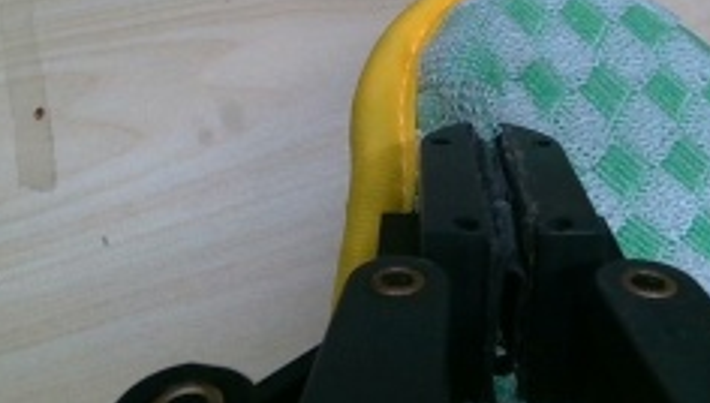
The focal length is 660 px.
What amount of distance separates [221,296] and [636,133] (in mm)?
107

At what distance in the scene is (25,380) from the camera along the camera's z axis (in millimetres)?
167

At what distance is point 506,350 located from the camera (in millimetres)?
86

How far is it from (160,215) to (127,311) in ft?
0.08

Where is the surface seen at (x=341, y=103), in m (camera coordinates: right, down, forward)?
(-0.003, -0.028, 0.187)

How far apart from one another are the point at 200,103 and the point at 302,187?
0.04 metres

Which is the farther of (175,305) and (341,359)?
(175,305)

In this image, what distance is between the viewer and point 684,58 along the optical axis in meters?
0.15

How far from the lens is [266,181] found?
180 millimetres

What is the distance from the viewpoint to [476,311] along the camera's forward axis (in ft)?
0.26

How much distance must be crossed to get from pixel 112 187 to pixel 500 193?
0.12 metres

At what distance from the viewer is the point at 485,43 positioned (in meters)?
0.14

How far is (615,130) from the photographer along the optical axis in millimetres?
133

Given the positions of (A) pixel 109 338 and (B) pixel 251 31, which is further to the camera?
(B) pixel 251 31

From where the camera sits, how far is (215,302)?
0.560 feet

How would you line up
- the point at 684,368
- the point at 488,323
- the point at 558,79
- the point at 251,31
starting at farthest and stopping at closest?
1. the point at 251,31
2. the point at 558,79
3. the point at 488,323
4. the point at 684,368

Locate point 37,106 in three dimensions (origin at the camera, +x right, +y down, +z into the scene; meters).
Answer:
(-0.087, -0.027, 0.190)

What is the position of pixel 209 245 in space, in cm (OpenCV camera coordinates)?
(-3.7, 1.1, 17.5)

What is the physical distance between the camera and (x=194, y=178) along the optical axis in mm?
181

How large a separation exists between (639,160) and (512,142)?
41 millimetres

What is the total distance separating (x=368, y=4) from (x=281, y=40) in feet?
0.10

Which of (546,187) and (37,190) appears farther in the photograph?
(37,190)

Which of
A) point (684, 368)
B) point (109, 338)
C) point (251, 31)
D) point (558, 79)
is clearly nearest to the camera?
point (684, 368)
